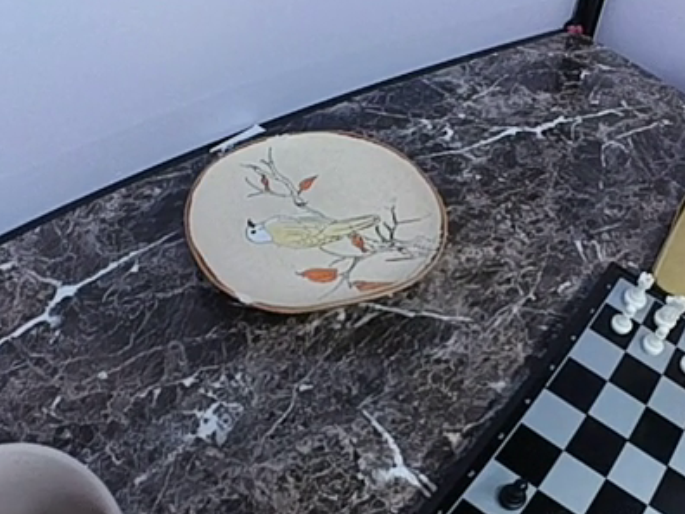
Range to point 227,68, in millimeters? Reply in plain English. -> Point 227,68 lies at roughly 529 mm from the camera.
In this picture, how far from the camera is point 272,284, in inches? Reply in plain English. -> Looking through the camera, point 272,284 is about 16.3 in away.
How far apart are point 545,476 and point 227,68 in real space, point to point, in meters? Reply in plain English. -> The 3D distance between point 545,476 and point 227,68 comes to 0.434 m.
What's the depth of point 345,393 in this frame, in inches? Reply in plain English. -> Looking through the camera, point 345,393 is about 14.5 in away.
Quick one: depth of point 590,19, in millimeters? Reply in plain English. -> Point 590,19 appears at a camera distance of 816 mm.
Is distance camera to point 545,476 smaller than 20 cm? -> Nope.
